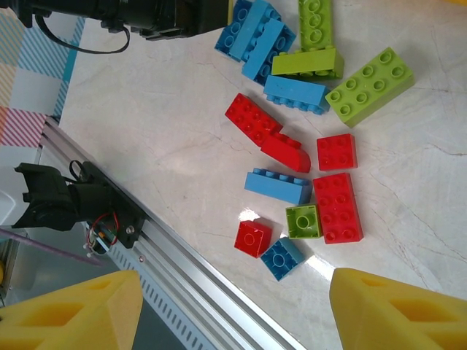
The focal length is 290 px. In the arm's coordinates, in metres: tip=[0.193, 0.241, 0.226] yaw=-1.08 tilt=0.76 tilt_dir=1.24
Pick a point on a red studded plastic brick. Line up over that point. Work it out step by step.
Red studded plastic brick: pixel (341, 226)
Where the gripper would land: (353, 226)
Offset right in the image ≈ -0.012 m
Offset up in the image ≈ -0.001 m
Image right, in the arm's axes = (cos(yaw), sin(yaw)) = (cos(-1.08), sin(-1.08)) = (0.471, -0.882)
Image up, in the arm's axes = (-sin(yaw), cos(yaw)) = (0.882, 0.471)
Move = offset right × image right + offset up × image up = -0.012 × (0.471, -0.882) + (-0.001) × (0.882, 0.471) = (-0.007, 0.010) m
New position = tip + move = (0.193, 0.241) + (-0.007, 0.010) = (0.186, 0.251) m
Length of the move = √((-0.007)² + 0.010²) = 0.012 m
Lined up already (within 0.02 m)? 0.012 < 0.02, so yes
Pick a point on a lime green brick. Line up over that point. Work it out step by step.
Lime green brick: pixel (387, 76)
Where the gripper would land: (353, 226)
Offset right in the image ≈ 0.034 m
Offset up in the image ≈ 0.126 m
Image right, in the arm's axes = (cos(yaw), sin(yaw)) = (cos(-1.08), sin(-1.08)) = (0.471, -0.882)
Image up, in the arm's axes = (-sin(yaw), cos(yaw)) = (0.882, 0.471)
Move = offset right × image right + offset up × image up = 0.034 × (0.471, -0.882) + 0.126 × (0.882, 0.471) = (0.127, 0.029) m
New position = tip + move = (0.193, 0.241) + (0.127, 0.029) = (0.320, 0.270) m
Length of the move = √(0.127² + 0.029²) = 0.130 m
Lined up already (within 0.02 m)? 0.130 ≥ 0.02, so no
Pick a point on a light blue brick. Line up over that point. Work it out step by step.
Light blue brick: pixel (274, 185)
Where the gripper would land: (353, 226)
Offset right in the image ≈ -0.071 m
Offset up in the image ≈ 0.039 m
Image right, in the arm's axes = (cos(yaw), sin(yaw)) = (cos(-1.08), sin(-1.08)) = (0.471, -0.882)
Image up, in the arm's axes = (-sin(yaw), cos(yaw)) = (0.882, 0.471)
Move = offset right × image right + offset up × image up = -0.071 × (0.471, -0.882) + 0.039 × (0.882, 0.471) = (0.001, 0.081) m
New position = tip + move = (0.193, 0.241) + (0.001, 0.081) = (0.194, 0.322) m
Length of the move = √(0.001² + 0.081²) = 0.081 m
Lined up already (within 0.02 m)? 0.081 ≥ 0.02, so no
